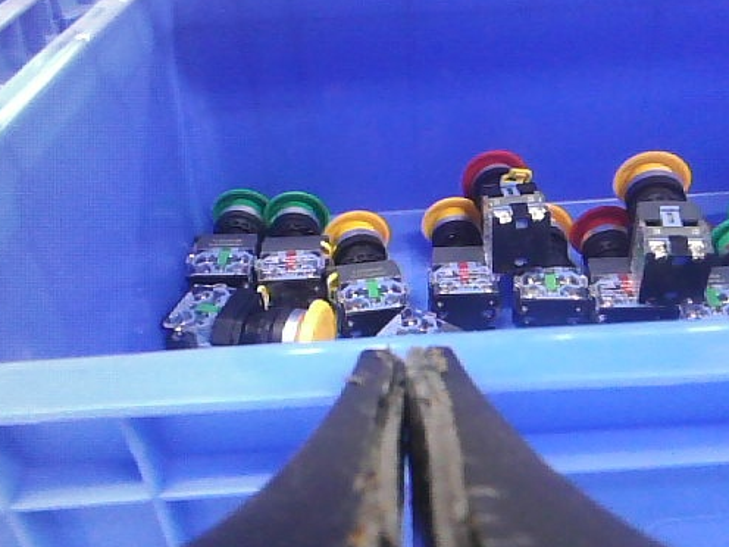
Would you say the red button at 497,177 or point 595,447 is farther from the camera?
red button at 497,177
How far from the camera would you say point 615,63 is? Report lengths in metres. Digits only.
0.408
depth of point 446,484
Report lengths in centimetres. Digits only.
7.9
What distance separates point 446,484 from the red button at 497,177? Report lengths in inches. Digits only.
13.0
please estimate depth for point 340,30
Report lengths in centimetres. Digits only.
39.7
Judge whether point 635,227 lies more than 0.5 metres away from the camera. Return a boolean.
False
